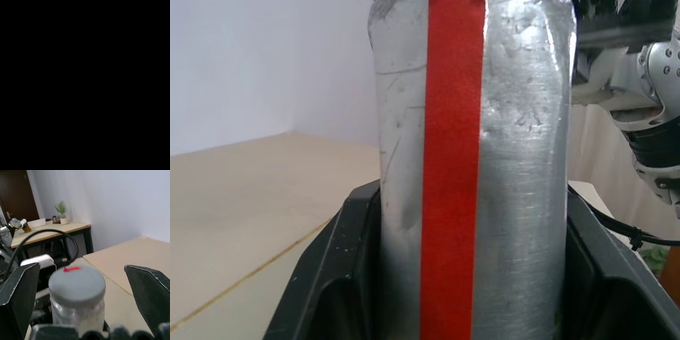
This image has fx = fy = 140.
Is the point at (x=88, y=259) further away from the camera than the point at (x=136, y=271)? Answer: Yes.
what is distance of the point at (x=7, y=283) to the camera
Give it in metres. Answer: 0.064 m.
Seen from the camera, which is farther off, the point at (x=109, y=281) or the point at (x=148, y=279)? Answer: The point at (x=109, y=281).
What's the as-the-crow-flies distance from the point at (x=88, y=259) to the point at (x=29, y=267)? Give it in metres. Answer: 0.638 m.
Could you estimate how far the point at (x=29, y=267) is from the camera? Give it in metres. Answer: 0.080 m.
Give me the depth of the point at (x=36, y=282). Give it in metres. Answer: 0.094 m.
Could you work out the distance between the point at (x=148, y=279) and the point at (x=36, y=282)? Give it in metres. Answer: 0.069 m.
